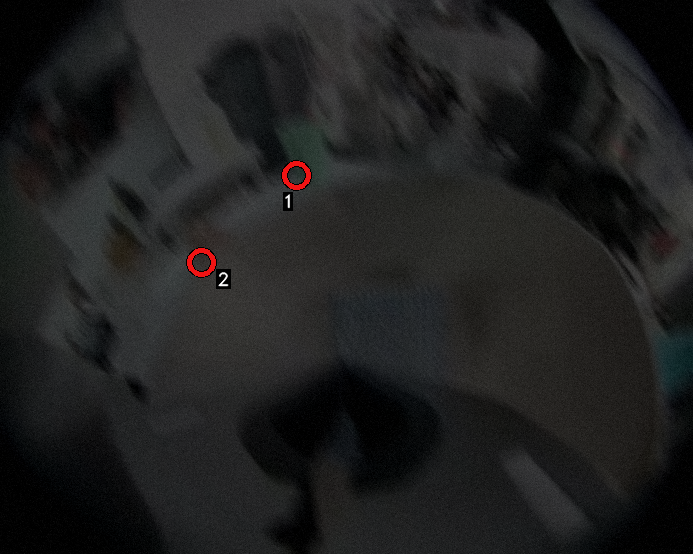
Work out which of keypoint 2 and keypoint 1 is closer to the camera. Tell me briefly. Keypoint 2 is closer.
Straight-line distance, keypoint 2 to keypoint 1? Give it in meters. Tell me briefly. ~0.229 m
